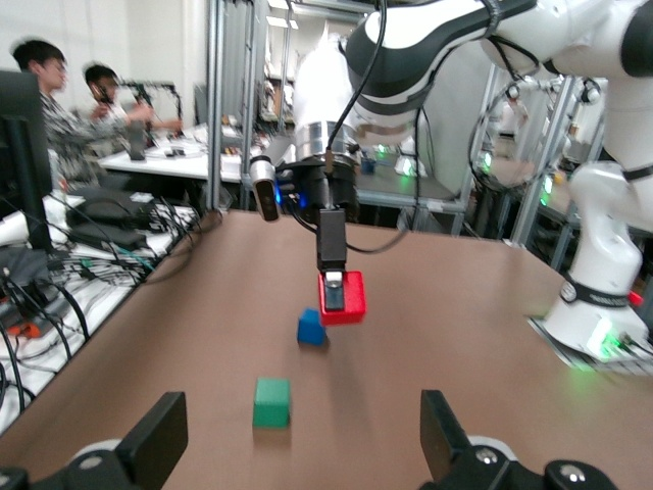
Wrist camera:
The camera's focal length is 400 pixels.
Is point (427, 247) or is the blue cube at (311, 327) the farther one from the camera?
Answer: point (427, 247)
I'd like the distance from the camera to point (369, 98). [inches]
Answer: ~18.6 in
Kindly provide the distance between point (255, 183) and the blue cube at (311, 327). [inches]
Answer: ~13.8 in
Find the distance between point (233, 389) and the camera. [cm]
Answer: ~64.0 cm
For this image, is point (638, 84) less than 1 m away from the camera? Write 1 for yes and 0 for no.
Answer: 1
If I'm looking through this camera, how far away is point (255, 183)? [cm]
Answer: ~50.4 cm
